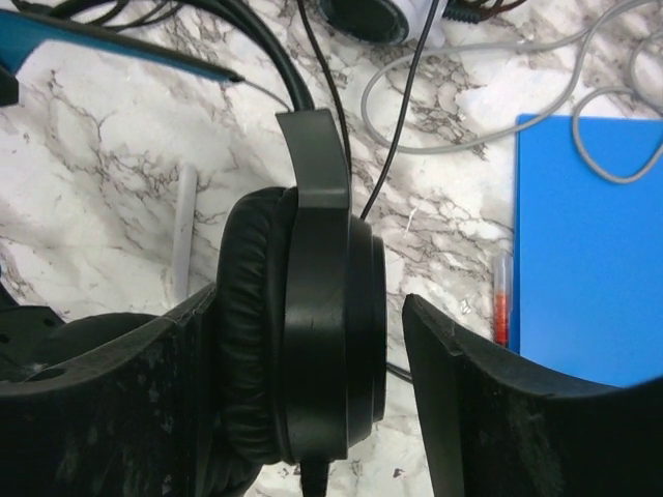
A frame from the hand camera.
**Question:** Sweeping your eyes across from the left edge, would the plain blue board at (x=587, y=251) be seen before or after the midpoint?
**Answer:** After

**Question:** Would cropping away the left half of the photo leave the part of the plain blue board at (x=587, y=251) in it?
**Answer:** Yes

